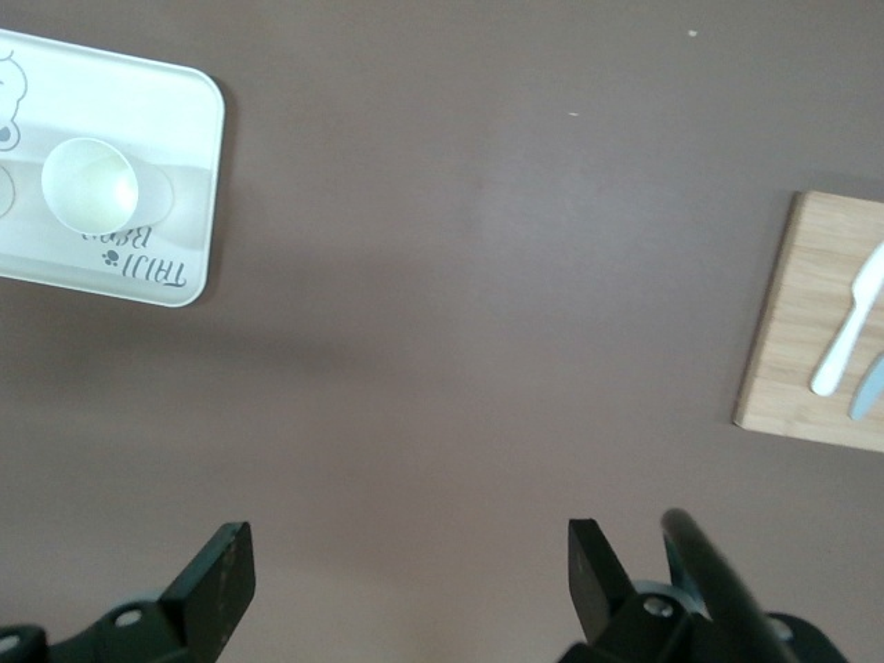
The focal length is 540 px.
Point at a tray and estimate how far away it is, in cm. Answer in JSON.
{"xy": [166, 276], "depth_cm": 52.0}
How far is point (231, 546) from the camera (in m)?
0.134
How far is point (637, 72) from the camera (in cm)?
48.9
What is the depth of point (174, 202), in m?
0.508
